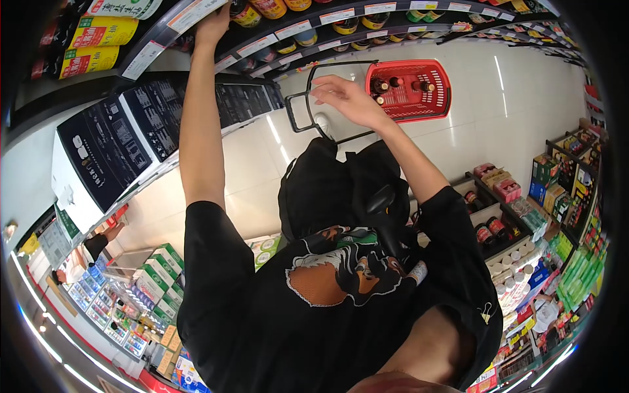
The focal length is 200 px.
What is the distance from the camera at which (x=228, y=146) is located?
146.1 cm

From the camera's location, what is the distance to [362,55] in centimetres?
95.4

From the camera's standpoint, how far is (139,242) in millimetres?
1943

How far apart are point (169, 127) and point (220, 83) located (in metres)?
0.352

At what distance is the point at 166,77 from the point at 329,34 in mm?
599

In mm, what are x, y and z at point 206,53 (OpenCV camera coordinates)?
(-164, -222, 239)

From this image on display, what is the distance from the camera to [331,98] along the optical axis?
1.072 ft

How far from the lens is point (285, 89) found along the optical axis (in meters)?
1.151

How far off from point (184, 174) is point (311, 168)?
15.30 inches

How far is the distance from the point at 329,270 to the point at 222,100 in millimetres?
610

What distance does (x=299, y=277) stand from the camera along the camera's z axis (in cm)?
22.0

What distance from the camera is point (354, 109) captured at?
31.0 cm

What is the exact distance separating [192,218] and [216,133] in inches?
5.60

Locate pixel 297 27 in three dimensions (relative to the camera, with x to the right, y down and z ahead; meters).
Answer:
(-0.024, -0.427, 0.399)

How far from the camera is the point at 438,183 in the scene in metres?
0.307

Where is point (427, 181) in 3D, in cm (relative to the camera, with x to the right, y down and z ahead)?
(21.3, -1.6, 31.1)

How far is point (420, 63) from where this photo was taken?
0.728m
